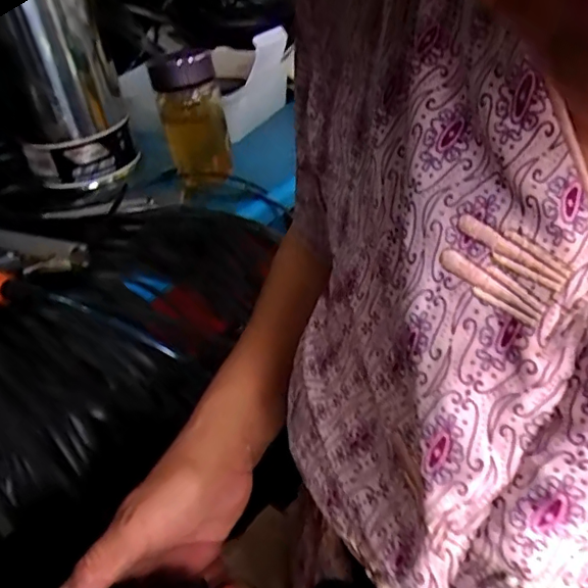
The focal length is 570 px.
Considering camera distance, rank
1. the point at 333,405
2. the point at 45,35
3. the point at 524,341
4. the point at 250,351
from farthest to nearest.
the point at 45,35 > the point at 250,351 > the point at 333,405 > the point at 524,341

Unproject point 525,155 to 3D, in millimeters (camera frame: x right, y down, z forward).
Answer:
(68, -41, 169)

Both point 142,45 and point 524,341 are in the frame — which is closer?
point 524,341

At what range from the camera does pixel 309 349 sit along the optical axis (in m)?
0.288

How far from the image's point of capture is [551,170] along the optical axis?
0.549 ft

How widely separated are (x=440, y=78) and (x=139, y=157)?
0.691 m

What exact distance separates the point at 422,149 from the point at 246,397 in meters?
0.221

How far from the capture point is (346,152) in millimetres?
259

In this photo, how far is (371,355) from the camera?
0.232 m

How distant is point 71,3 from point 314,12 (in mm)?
536

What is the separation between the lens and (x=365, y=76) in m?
0.237

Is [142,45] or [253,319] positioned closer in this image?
[253,319]

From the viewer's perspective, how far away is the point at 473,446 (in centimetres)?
16.6

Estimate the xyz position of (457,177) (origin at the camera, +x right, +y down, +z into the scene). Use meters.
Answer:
(0.053, -0.038, 0.184)

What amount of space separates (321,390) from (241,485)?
12.8 cm

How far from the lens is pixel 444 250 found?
182mm

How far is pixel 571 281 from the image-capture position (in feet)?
0.522

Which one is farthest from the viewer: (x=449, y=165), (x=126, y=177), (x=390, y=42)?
(x=126, y=177)

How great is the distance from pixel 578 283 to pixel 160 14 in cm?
120.6

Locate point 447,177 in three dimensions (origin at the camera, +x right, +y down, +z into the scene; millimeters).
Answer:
(50, -38, 185)

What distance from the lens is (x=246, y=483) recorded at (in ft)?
1.196

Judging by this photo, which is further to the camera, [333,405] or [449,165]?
[333,405]
